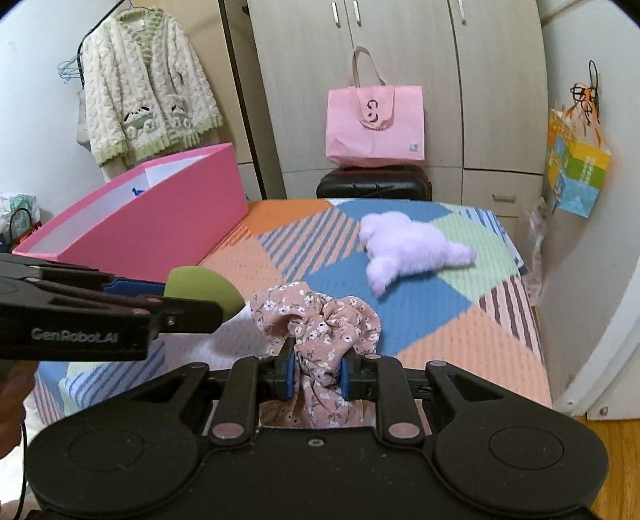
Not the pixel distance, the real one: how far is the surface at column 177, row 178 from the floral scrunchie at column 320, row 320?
248 millimetres.
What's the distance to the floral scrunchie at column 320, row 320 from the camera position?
131 millimetres.
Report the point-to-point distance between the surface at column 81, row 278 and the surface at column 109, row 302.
77 millimetres.
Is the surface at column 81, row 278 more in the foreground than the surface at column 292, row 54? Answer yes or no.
Yes.
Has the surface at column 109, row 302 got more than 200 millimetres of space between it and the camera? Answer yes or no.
No.
